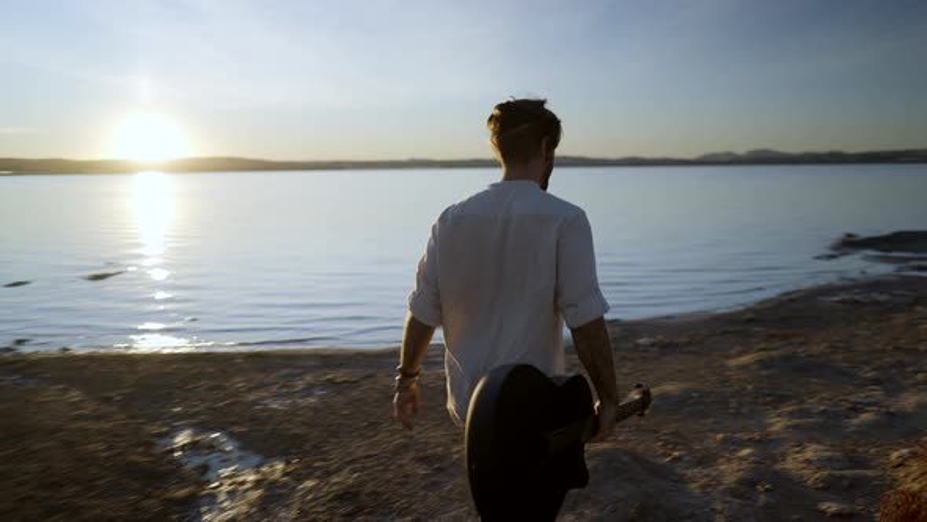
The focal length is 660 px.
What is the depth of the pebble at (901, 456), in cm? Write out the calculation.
Opposite edges: (888, 461), (917, 451)
True size ≈ 21.7 cm
Size in the image = √((917 − 888)² + (461 − 451)²) = 31 px
Depth = focal length × true size / size in the image = 660 × 21.7 / 31 = 462.0 cm
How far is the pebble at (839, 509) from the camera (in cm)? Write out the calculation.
Opposite edges: (816, 507), (856, 512)
True size ≈ 24.8 cm
Size in the image = √((856 − 816)² + (512 − 507)²) = 40 px
Depth = focal length × true size / size in the image = 660 × 24.8 / 40 = 409.2 cm
